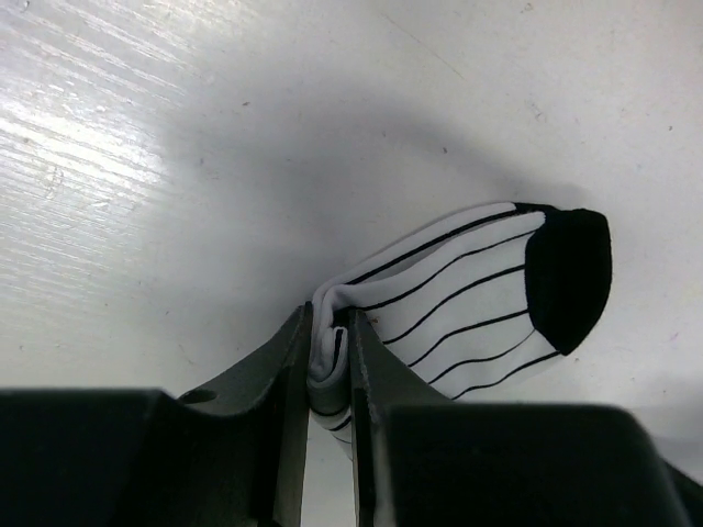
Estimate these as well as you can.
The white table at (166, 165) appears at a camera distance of 125mm.
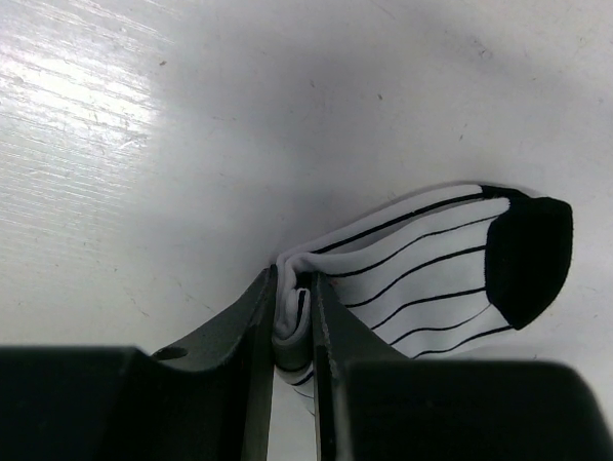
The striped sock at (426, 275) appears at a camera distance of 163mm.
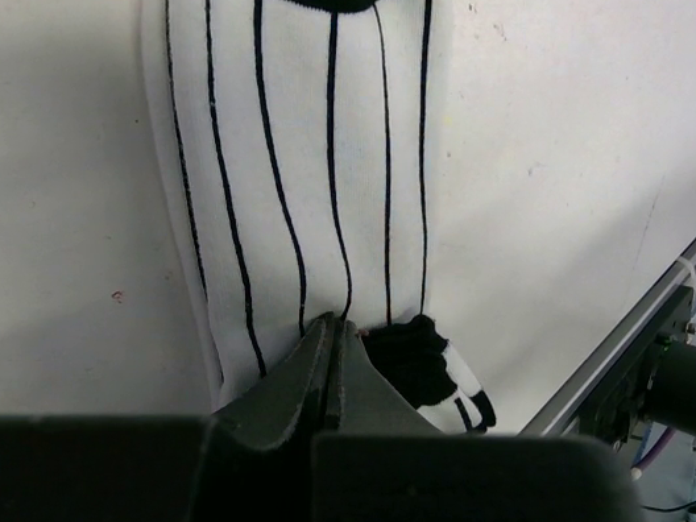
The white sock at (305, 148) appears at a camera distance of 128mm.
